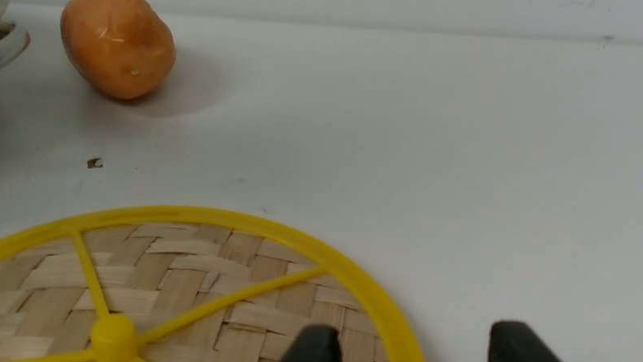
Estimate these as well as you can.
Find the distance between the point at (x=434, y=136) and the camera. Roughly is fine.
438 mm
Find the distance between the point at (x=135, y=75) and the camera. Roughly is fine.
443 mm
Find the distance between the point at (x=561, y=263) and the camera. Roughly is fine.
346 mm
